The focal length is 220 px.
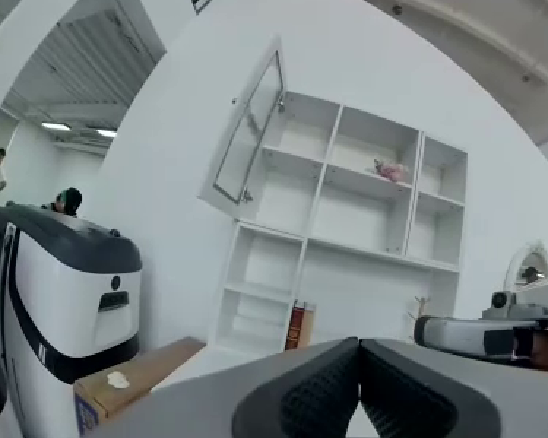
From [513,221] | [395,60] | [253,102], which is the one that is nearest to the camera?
[253,102]

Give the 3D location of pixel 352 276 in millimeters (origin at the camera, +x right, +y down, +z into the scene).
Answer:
(369, 282, 996)

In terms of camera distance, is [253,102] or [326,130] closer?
[253,102]

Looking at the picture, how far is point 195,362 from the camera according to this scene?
0.686m

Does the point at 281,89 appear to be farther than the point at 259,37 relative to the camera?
No

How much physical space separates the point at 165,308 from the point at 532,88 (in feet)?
21.844

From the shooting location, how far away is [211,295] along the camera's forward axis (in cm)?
109.7

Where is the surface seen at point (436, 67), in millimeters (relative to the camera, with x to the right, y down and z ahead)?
(1124, -1219, 1200)

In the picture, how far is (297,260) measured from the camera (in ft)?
3.437

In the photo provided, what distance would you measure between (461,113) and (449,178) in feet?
2.201

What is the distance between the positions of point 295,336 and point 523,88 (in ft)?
19.565

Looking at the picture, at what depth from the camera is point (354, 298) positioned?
3.193 ft

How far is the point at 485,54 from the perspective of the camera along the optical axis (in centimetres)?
243.4

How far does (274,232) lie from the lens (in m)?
0.860

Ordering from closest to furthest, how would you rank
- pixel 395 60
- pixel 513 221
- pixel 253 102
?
pixel 253 102
pixel 513 221
pixel 395 60

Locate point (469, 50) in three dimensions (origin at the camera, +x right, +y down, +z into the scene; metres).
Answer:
(3.344, -3.433, 2.521)

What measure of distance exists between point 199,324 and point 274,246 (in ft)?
1.788

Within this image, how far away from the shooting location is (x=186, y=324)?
1.086 m

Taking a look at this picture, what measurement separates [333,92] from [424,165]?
706 mm

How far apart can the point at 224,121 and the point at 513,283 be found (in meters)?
2.021

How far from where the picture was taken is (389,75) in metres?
1.213

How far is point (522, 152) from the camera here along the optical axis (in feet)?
3.149

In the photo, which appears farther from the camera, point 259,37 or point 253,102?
point 259,37
